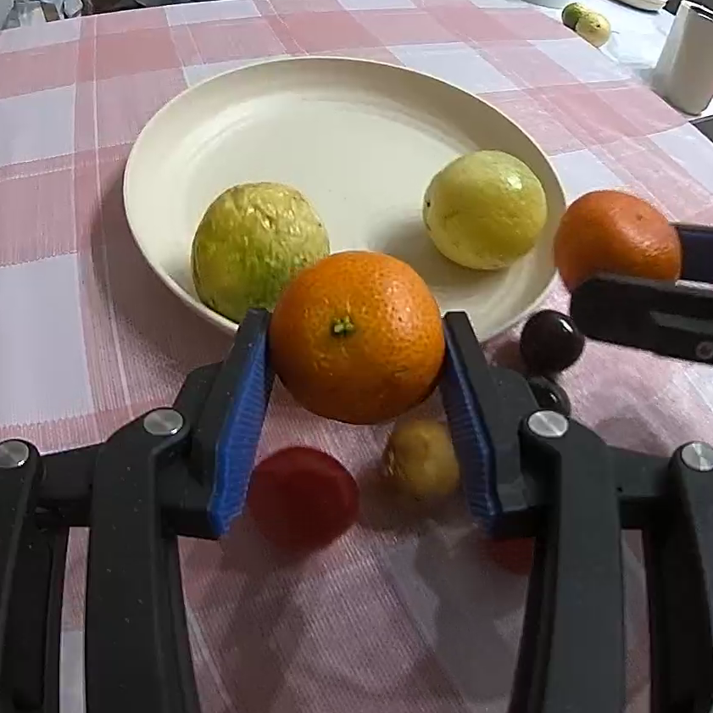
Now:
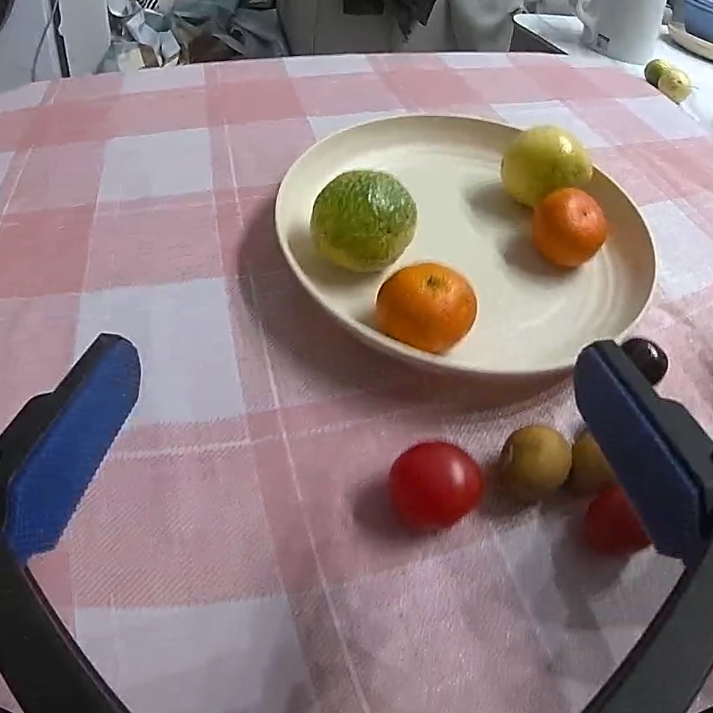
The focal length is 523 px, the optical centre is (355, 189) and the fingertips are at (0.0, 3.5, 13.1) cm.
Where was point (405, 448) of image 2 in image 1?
[264, 457]
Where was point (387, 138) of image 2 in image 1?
[264, 86]
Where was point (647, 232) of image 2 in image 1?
[557, 185]
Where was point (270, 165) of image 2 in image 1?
[136, 121]
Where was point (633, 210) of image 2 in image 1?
[542, 159]
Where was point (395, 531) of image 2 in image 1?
[263, 551]
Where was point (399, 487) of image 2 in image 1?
[261, 502]
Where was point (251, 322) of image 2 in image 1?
[102, 301]
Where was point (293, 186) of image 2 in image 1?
[153, 145]
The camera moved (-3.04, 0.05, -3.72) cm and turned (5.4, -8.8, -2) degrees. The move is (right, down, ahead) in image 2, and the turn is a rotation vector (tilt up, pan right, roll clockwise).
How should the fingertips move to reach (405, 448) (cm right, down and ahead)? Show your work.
In image 1: (264, 457)
Lens distortion: too large to triangulate
Estimated depth ≈ 21.1 cm
Right of the camera ≈ 2.2 cm
Down from the camera ≈ 11.5 cm
Offset = (right, down, depth) - fingertips = (2.2, 11.5, 21.1) - (0.0, 3.5, 13.1) = (2.2, 8.0, 8.0) cm
Between the fingers? no
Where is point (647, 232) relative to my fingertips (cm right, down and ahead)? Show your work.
In image 1: (557, 185)
Lens distortion: too large to triangulate
Estimated depth ≈ 29.2 cm
Right of the camera ≈ 18.4 cm
Down from the camera ≈ 2.7 cm
Offset = (right, down, depth) - fingertips = (18.4, 2.7, 29.2) - (0.0, 3.5, 13.1) = (18.4, -0.8, 16.1) cm
Between the fingers? no
